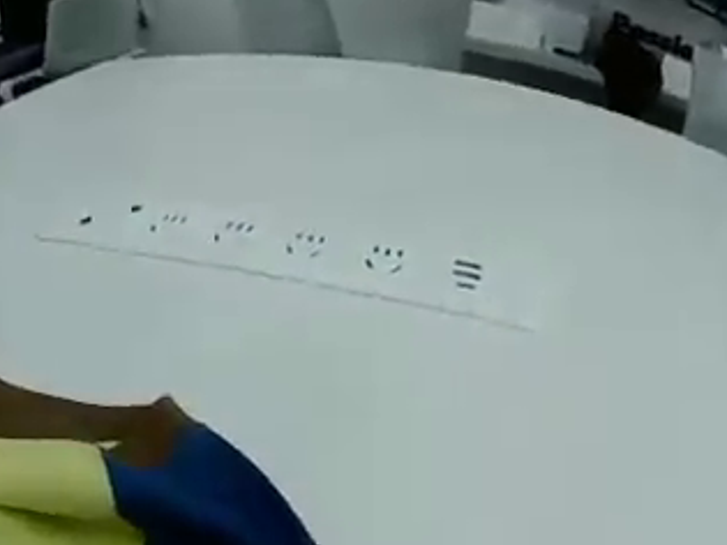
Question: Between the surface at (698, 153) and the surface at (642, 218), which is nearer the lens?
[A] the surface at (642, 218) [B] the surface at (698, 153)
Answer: [A] the surface at (642, 218)

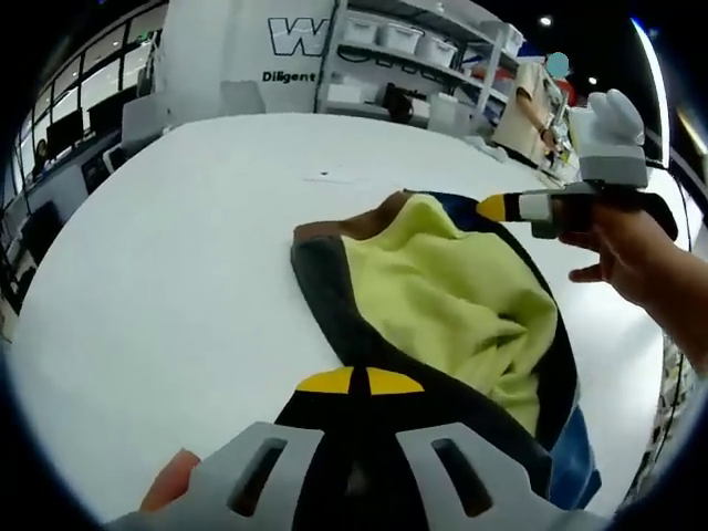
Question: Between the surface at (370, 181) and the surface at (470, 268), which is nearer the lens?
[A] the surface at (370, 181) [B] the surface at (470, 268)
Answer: [B] the surface at (470, 268)

